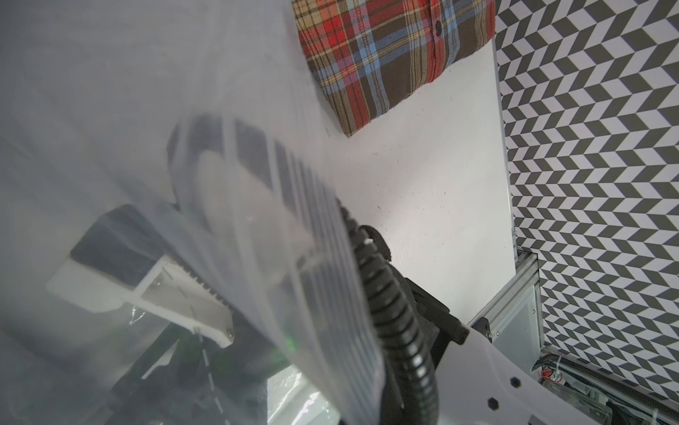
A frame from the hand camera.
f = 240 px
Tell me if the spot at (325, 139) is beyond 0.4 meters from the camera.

no

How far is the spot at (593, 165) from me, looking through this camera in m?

Roughly 0.399 meters.

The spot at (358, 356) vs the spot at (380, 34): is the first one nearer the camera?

yes

